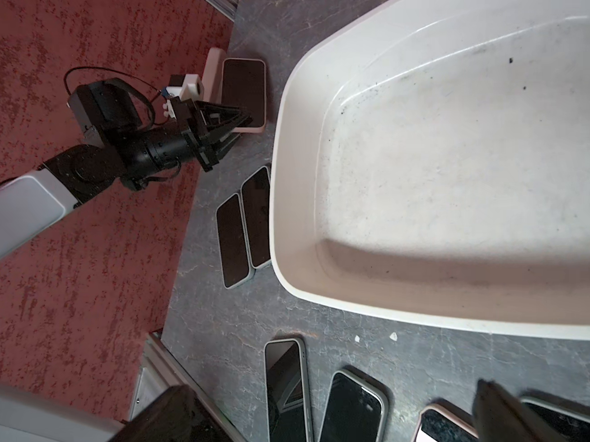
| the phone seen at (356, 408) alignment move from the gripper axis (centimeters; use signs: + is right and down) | [+3.1, +23.6] |
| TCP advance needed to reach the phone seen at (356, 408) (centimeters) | 16.7 |
